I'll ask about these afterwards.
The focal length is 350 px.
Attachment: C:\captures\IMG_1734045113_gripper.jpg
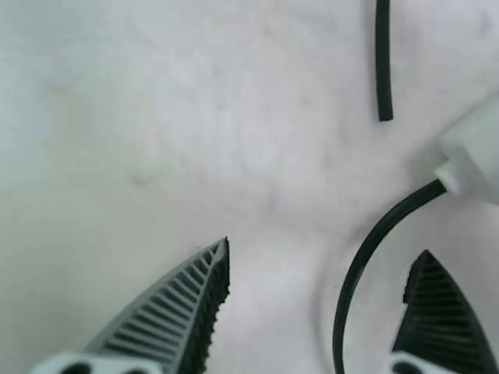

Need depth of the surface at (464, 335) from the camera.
8.7 cm.
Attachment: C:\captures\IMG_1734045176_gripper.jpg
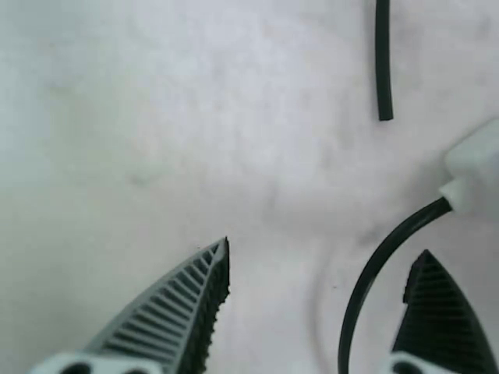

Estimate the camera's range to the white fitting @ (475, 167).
11.9 cm.
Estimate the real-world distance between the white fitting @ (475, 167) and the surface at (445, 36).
4.5 cm.
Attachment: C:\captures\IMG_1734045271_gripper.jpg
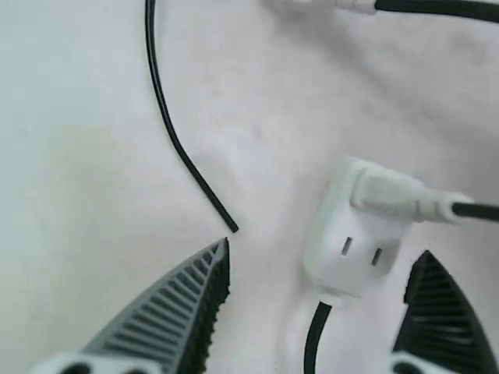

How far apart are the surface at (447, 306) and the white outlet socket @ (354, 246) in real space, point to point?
3.7 cm.
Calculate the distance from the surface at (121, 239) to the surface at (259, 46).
11.3 cm.
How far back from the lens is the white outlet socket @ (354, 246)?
12.8 cm.
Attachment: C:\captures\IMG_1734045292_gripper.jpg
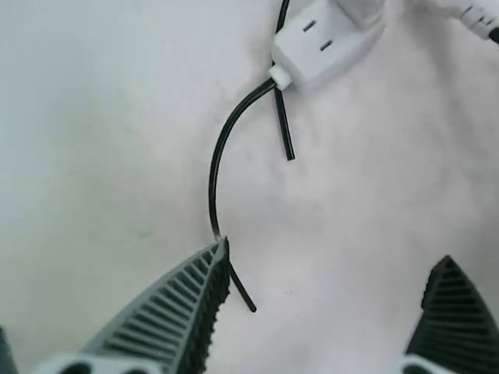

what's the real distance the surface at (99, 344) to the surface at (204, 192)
11.3 cm.
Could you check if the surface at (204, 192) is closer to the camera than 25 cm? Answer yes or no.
Yes.
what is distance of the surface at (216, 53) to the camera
18.9 cm.
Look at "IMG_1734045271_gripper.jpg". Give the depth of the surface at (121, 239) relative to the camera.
17.7 cm.
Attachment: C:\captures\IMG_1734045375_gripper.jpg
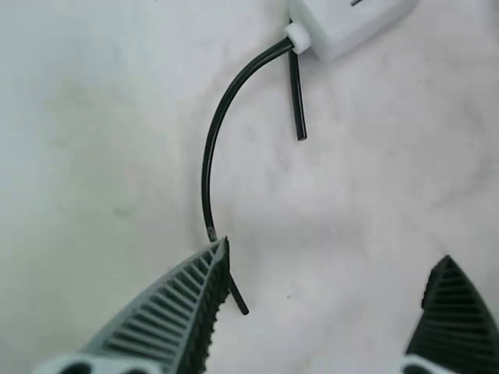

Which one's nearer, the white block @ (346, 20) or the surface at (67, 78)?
The white block @ (346, 20).
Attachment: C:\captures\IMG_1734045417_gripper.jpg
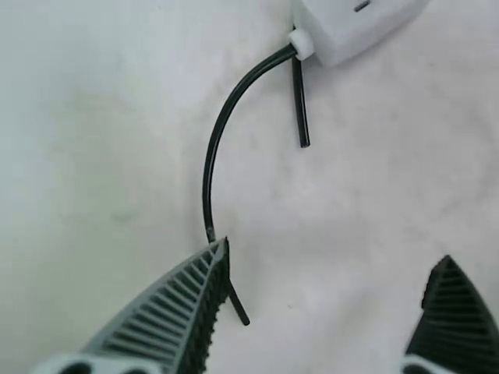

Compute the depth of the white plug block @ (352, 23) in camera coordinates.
12.7 cm.
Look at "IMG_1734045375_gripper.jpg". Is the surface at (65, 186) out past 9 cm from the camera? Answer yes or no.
Yes.
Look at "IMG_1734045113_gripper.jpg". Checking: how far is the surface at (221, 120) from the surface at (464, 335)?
10.0 cm.
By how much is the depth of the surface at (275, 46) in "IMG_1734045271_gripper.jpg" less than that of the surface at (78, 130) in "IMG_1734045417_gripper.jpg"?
2.3 cm.
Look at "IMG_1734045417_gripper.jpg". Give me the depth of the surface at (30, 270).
17.3 cm.
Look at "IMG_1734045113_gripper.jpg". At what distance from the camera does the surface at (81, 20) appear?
13.5 cm.
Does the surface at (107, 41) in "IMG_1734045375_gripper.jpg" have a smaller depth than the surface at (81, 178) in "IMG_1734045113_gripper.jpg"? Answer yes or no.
No.
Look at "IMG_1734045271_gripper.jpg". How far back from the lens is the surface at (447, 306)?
9.6 cm.
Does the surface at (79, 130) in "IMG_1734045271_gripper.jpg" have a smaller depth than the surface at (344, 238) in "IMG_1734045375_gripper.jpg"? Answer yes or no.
No.
